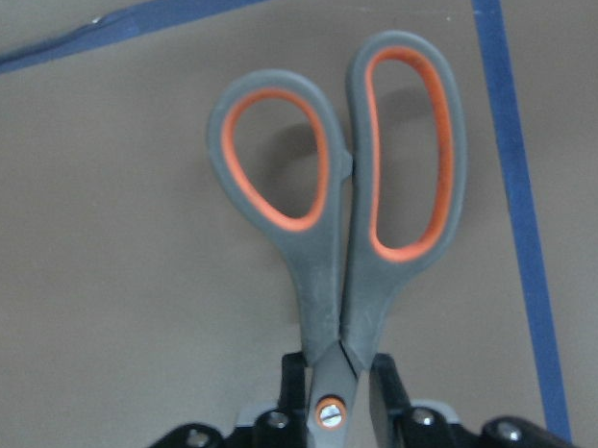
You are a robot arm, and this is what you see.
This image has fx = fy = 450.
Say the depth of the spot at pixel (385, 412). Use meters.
0.120 metres
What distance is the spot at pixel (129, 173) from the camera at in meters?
0.165 metres
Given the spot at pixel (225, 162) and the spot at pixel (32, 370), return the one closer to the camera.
The spot at pixel (225, 162)
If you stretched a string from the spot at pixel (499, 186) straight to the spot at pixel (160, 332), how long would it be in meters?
0.143 metres
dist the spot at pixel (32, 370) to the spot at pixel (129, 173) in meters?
0.089 metres
